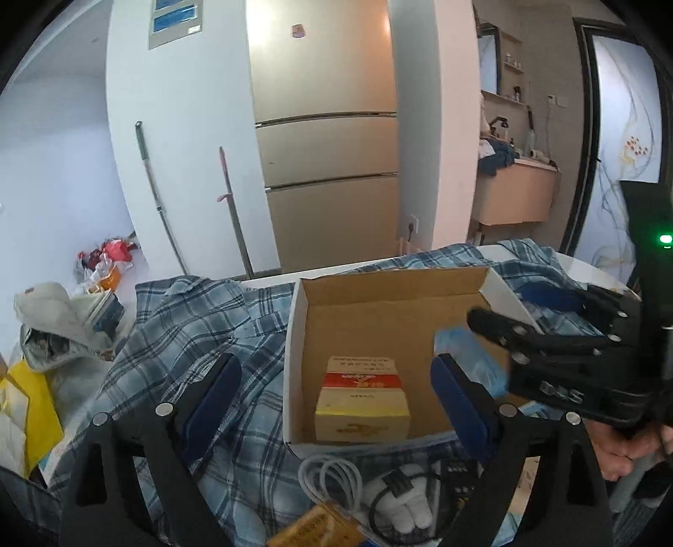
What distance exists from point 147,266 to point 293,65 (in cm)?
221.0

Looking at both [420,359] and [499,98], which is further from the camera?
[499,98]

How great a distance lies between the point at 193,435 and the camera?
0.201 feet

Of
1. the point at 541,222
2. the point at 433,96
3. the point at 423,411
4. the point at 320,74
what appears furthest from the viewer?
the point at 541,222

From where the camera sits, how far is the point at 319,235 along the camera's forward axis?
1030 millimetres

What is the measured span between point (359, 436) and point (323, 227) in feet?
3.051

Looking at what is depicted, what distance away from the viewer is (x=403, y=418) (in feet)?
0.434

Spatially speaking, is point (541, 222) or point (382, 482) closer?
point (382, 482)

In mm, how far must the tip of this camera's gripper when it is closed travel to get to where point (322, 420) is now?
48

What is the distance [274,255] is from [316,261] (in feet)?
1.931

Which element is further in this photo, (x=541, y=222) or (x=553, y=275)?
(x=541, y=222)

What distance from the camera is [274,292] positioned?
323mm

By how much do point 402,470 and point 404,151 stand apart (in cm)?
150.8

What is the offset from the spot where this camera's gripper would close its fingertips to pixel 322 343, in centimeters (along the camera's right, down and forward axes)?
(-1.4, 2.6, 12.5)

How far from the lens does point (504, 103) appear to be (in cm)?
119.8

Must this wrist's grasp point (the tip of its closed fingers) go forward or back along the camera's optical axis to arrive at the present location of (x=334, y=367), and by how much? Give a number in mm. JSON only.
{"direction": "forward", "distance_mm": 68}

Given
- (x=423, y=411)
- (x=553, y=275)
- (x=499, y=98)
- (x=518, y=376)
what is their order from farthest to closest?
(x=499, y=98)
(x=553, y=275)
(x=423, y=411)
(x=518, y=376)

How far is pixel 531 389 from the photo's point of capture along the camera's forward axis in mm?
89

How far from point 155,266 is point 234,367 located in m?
1.764

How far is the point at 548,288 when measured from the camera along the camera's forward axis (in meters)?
0.158

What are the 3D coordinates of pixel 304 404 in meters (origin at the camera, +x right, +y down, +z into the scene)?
(-0.026, 0.101, 0.200)

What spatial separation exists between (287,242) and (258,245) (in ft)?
1.951

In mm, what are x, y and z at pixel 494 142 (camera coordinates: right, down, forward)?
(822, -738, 1012)

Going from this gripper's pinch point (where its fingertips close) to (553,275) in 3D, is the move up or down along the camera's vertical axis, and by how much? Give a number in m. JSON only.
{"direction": "up", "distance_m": 0.046}

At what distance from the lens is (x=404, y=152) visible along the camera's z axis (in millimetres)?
1301

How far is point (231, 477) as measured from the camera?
0.433ft

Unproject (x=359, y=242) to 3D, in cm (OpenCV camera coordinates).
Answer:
(9.6, -17.6, 108.5)
